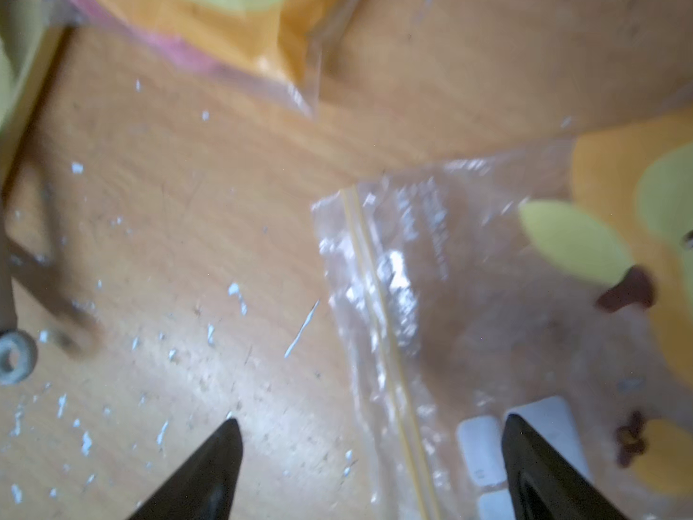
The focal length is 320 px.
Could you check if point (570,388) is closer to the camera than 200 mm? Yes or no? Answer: Yes
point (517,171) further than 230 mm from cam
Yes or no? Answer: No
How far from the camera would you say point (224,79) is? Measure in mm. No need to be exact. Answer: 175 mm
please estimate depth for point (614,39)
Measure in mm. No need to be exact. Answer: 138 mm
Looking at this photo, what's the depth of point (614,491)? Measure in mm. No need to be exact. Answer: 131 mm
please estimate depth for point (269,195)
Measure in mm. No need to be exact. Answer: 167 mm
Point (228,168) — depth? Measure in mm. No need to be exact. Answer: 172 mm
